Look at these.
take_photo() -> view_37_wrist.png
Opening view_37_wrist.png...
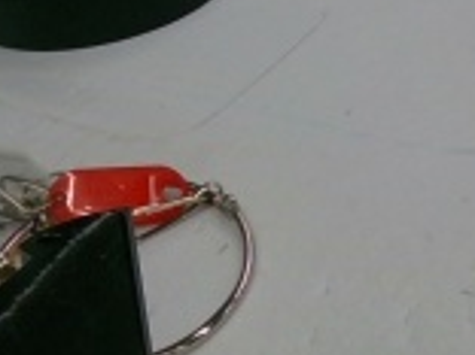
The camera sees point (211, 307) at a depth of 214 mm.
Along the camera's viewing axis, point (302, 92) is 305 mm out.
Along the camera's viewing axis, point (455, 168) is 241 mm out.
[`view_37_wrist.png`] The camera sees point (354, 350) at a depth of 188 mm.
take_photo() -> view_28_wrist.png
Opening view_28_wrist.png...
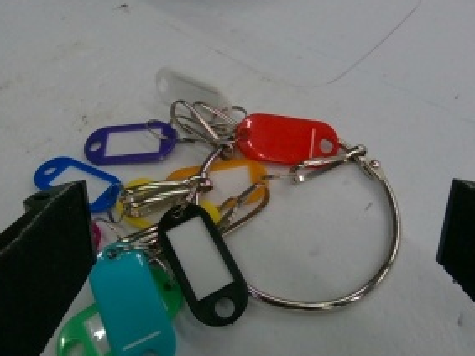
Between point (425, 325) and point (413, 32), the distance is 180 mm.
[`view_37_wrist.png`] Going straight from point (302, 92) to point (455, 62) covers 73 mm.
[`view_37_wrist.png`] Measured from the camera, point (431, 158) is 248 mm away.
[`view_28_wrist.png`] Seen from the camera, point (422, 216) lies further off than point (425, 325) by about 25 mm.
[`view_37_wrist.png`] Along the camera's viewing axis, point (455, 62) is 301 mm out.
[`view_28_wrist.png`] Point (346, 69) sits 212 mm from the camera.
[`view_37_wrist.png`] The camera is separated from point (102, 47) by 382 mm.
